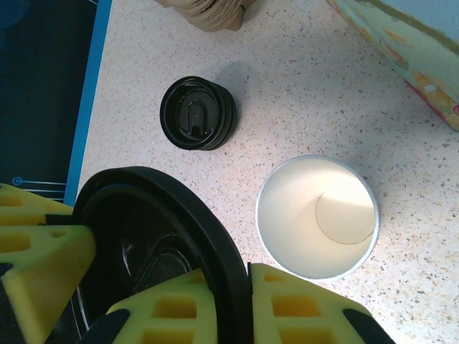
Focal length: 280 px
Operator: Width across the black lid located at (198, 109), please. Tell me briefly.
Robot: The true width of the black lid located at (198, 109) is 0.097 m.
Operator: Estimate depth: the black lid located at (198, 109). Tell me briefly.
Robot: Measured from the camera, the black lid located at (198, 109) is 0.361 m away.
